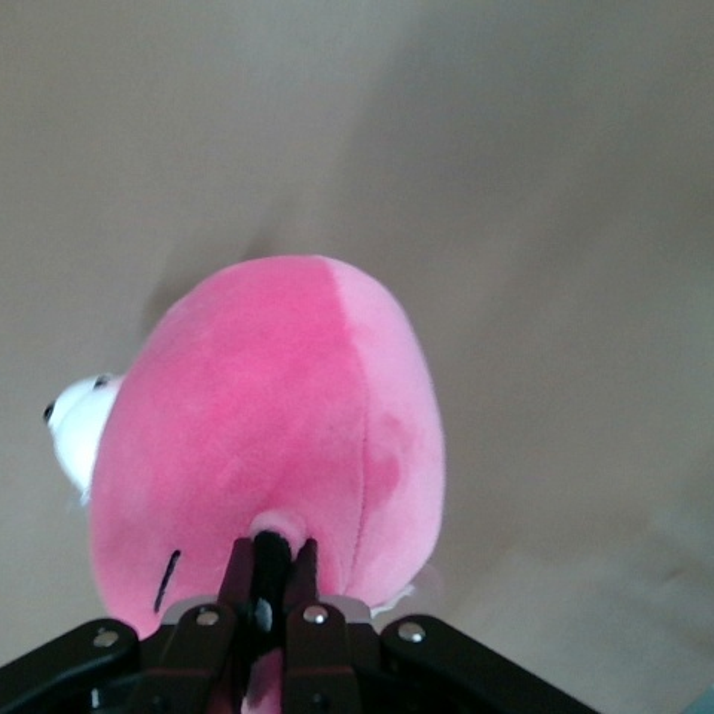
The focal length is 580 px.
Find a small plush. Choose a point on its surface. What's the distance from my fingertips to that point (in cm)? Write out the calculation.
Where the fingertips would meet: at (274, 568), depth ≈ 16.4 cm
Small plush: at (274, 408), depth ≈ 19.6 cm
Forward = object depth − fingertip depth = 19.6 − 16.4 = 3.2 cm
Right of the fingertips ≈ -0.2 cm
Down from the fingertips ≈ -4.3 cm
Distance = √(forward² + right² + down²) = √(3.2² + (-0.2)² + (-4.3)²) = 5.4 cm
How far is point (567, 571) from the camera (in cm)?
65.9
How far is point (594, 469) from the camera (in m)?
0.610
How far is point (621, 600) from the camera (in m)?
0.673
